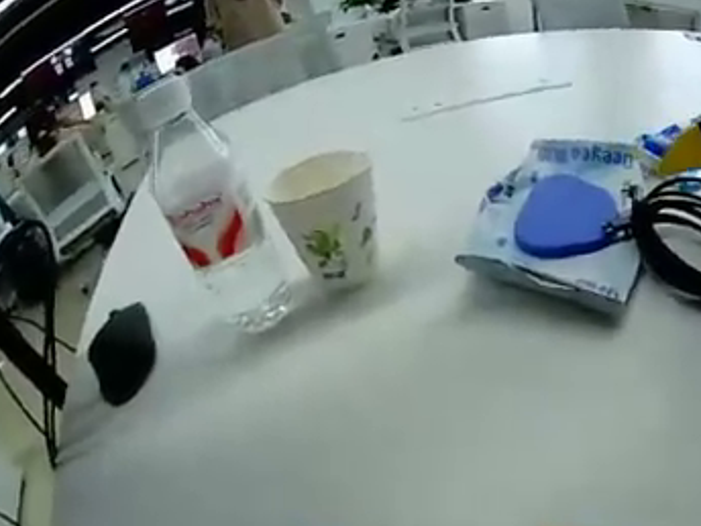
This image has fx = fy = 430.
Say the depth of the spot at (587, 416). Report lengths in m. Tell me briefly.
0.17 metres from the camera.

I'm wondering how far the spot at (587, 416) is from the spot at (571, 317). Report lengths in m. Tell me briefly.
Just about 0.07 metres.

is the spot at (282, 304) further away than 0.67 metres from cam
No.

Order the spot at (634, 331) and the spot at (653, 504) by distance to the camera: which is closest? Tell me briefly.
The spot at (653, 504), I think.

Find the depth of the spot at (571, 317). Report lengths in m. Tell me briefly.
0.22 metres or so.

